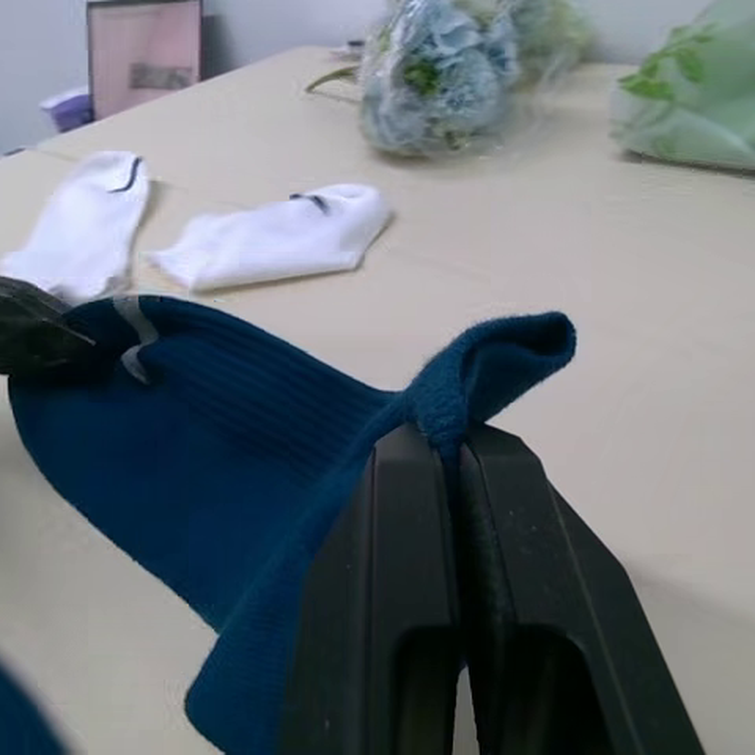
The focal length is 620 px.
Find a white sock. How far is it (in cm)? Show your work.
Pixel: (321, 232)
Edge pixels: (158, 264), (389, 218)
Apparent span = √((389 − 158)² + (264 − 218)²) = 236 px
Physical span ≈ 14.7 cm
Distance = focal length × physical span ÷ apparent span = 620 × 14.7 ÷ 236 = 38.6 cm
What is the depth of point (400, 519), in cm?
6.6
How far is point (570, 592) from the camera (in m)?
0.061
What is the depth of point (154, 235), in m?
0.426
